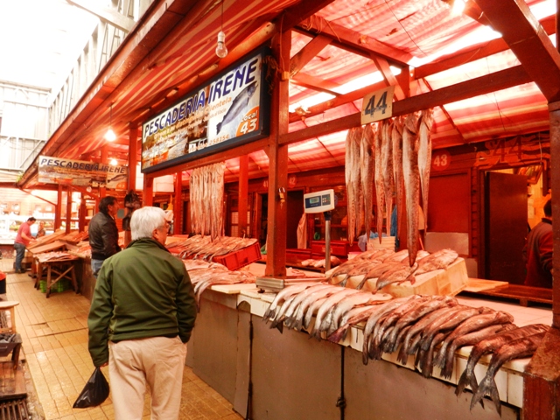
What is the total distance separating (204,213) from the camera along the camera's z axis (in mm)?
6410

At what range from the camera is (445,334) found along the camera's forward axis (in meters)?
2.44

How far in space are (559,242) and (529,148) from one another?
18.4 feet

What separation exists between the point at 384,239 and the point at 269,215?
2.51m

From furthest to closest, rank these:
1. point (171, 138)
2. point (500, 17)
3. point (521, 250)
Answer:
point (521, 250) → point (171, 138) → point (500, 17)

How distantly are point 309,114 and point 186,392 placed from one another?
5.58 meters

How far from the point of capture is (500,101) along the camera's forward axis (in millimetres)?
6156

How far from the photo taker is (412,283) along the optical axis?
3500mm

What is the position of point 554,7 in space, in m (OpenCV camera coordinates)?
(3.16, -2.33, 4.21)

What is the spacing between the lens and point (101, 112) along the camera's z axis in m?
7.79

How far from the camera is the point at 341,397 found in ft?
10.6

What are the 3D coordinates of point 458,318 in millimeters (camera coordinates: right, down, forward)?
(1252, 756, 2559)

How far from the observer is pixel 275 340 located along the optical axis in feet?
13.3

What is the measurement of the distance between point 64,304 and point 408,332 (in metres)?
10.8

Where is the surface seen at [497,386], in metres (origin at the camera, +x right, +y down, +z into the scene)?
(1.28, 1.04, 2.15)

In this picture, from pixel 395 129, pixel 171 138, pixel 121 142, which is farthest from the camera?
pixel 121 142

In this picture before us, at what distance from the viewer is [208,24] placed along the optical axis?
3.98m

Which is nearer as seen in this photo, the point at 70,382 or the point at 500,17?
the point at 500,17

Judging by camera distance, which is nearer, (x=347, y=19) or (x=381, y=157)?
(x=381, y=157)

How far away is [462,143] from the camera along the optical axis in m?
7.39

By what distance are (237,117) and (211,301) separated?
2.63 meters

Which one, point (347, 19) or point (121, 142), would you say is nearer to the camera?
point (347, 19)

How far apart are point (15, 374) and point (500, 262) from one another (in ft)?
29.7
